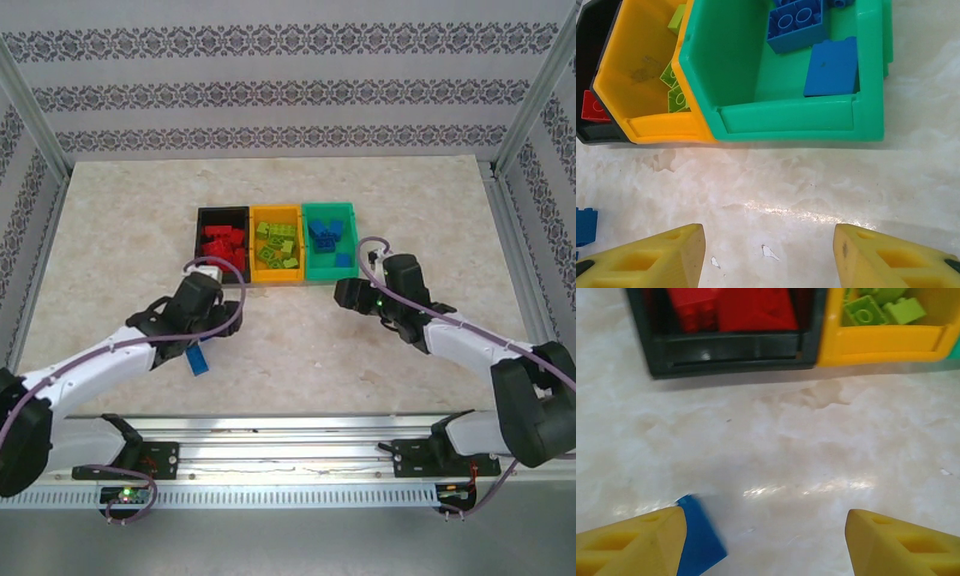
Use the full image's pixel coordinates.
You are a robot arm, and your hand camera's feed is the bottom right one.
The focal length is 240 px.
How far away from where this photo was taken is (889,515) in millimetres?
190

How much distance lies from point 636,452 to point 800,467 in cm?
12.3

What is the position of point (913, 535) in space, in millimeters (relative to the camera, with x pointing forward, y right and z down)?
(70, 45, 31)

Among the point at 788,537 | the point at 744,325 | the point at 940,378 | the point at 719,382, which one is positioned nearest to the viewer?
the point at 744,325

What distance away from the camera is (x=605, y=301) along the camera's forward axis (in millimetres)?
195

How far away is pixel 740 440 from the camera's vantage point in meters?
0.19

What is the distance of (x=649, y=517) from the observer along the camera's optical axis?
81mm

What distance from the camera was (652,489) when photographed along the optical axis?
166mm

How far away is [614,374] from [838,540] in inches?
8.47

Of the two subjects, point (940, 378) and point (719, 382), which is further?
point (940, 378)

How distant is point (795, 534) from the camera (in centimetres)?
17.5

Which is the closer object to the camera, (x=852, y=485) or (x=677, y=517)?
(x=677, y=517)

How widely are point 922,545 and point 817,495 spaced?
0.12m

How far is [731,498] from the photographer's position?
174mm

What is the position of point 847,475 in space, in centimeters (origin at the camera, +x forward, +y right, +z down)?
(19.3, 6.8, 3.4)

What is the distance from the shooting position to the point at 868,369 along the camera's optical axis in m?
0.22

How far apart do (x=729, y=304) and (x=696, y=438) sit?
0.10m
